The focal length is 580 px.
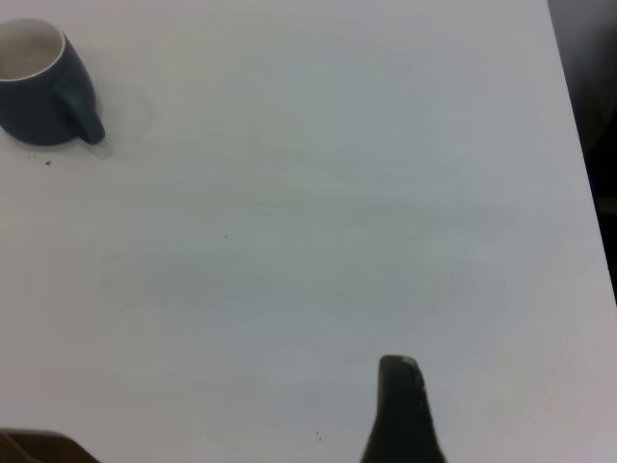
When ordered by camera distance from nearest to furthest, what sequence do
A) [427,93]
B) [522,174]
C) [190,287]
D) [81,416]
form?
[81,416] < [190,287] < [522,174] < [427,93]

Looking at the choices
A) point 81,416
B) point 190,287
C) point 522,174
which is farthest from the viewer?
point 522,174

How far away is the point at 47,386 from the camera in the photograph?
458mm

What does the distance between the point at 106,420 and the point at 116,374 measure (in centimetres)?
3.4

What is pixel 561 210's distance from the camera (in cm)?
54.5

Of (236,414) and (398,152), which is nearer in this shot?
(236,414)

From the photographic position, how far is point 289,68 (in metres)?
0.621

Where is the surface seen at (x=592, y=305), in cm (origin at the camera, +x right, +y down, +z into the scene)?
(24.5, 5.8, 50.1)

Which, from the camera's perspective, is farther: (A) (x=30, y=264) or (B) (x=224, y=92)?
(B) (x=224, y=92)

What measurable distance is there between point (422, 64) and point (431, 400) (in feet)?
1.166

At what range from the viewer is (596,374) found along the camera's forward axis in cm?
47.3

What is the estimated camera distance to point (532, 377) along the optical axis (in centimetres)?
47.0

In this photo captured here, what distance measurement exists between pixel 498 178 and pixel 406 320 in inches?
6.88

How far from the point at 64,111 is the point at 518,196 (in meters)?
0.420

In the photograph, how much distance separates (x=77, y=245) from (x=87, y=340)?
89 mm

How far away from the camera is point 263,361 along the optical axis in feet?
1.546

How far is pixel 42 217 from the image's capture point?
529mm

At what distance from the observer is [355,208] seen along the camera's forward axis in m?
0.541

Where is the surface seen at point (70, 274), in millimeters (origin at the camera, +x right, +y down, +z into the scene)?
(-198, 32, 503)

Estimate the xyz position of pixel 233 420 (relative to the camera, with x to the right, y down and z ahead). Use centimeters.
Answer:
(-5.3, 14.0, 44.9)

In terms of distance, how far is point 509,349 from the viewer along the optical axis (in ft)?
1.577

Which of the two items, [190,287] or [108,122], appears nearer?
[190,287]

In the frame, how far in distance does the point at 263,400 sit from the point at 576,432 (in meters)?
0.240
